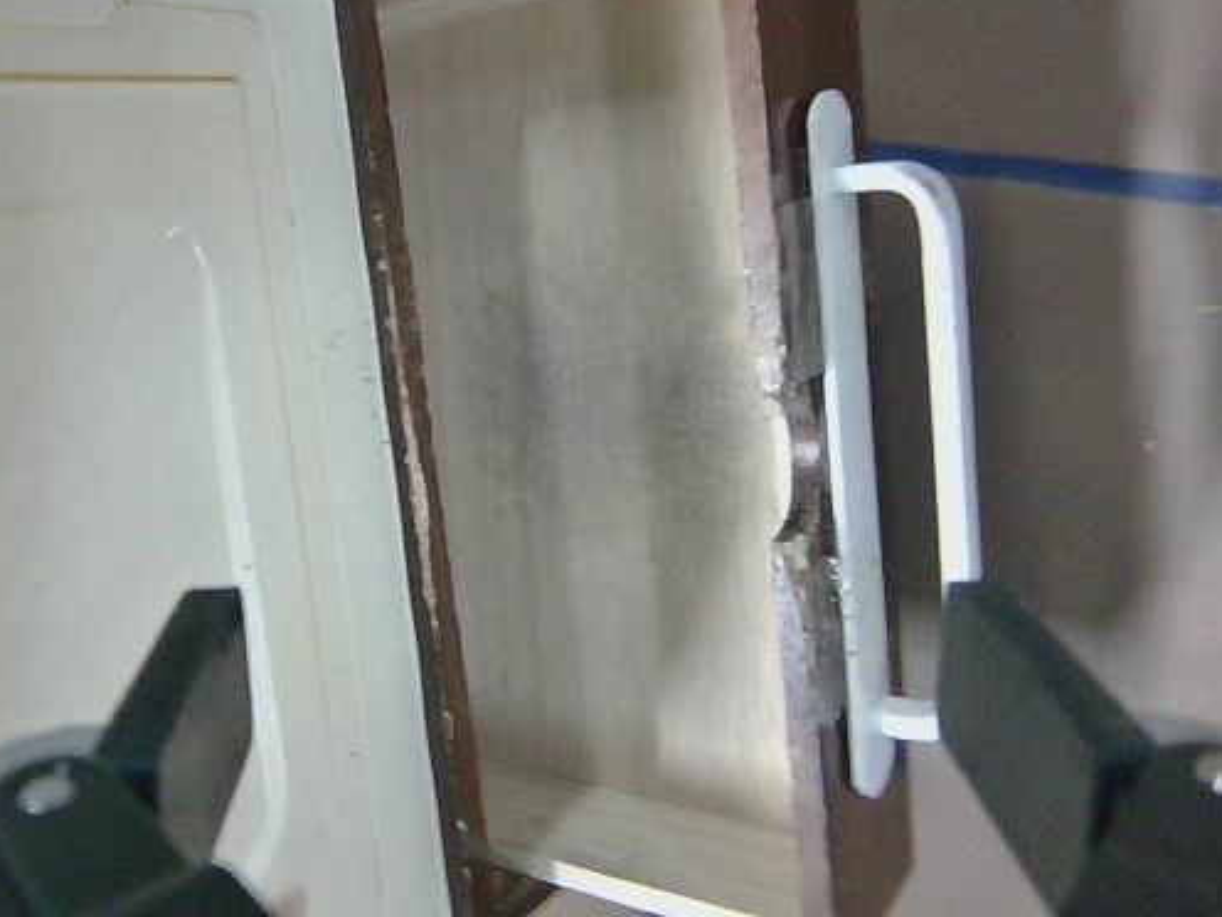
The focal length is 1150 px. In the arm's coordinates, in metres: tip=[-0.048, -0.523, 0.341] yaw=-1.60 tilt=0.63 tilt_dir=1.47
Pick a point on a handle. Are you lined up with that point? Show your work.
Handle: pixel (885, 718)
Where the gripper would land if lowered straight down: (1101, 299)
Offset right in the picture ≈ -0.019 m
Offset up in the picture ≈ -0.102 m
Picture right, in the arm's axes = (cos(yaw), sin(yaw)) = (cos(-1.60), sin(-1.60)) = (-0.029, -1.000)
Picture up, in the arm's axes = (-sin(yaw), cos(yaw)) = (1.000, -0.029)
Move = offset right × picture right + offset up × picture up = -0.019 × (-0.029, -1.000) + (-0.102) × (1.000, -0.029) = (-0.101, 0.022) m
Goal = tip + move = (-0.048, -0.523) + (-0.101, 0.022) = (-0.149, -0.501) m
Distance to move = √((-0.101)² + 0.022²) = 0.103 m
Lined up (within 0.02 m)? 0.103 ≥ 0.02, so no
